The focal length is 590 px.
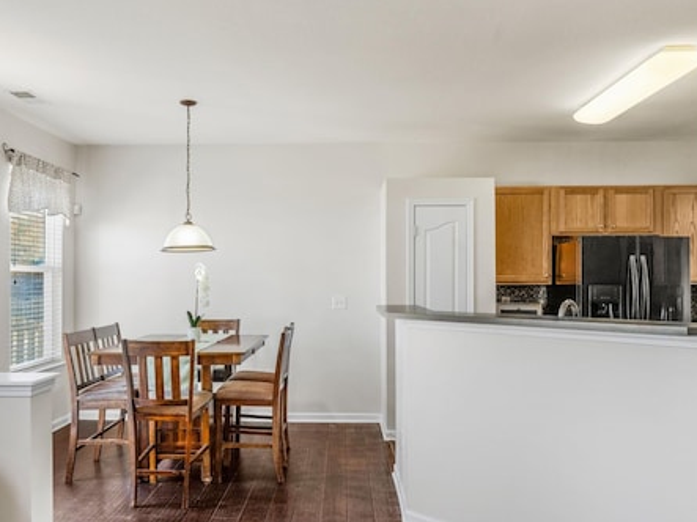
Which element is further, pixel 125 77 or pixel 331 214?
pixel 331 214

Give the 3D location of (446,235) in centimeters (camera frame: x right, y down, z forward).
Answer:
(79, -21, 490)

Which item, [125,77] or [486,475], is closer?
[486,475]

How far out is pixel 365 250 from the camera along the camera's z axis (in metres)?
5.35

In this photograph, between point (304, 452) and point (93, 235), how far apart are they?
2796mm

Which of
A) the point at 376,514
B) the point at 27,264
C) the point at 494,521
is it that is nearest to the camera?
the point at 494,521

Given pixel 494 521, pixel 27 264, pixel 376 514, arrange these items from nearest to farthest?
pixel 494 521, pixel 376 514, pixel 27 264

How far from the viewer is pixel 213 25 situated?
2.86 metres

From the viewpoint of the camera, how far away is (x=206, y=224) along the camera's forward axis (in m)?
5.34

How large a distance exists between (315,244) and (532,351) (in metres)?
3.01

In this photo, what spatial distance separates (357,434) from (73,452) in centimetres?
222

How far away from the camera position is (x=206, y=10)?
269cm

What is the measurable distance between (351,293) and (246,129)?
5.56ft

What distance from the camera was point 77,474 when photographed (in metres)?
3.79

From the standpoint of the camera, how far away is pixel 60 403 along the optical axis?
4935 millimetres

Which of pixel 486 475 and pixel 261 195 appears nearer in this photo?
pixel 486 475

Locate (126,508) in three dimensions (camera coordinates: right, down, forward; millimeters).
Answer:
(-1253, 1399, 3220)

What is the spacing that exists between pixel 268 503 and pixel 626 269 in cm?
322

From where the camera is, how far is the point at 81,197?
5.32 m

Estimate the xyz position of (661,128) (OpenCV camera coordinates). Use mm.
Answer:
(2515, -1067, 4967)

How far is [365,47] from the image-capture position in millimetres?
3176

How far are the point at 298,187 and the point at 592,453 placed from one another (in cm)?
358

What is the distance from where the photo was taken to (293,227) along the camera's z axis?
5.35 meters
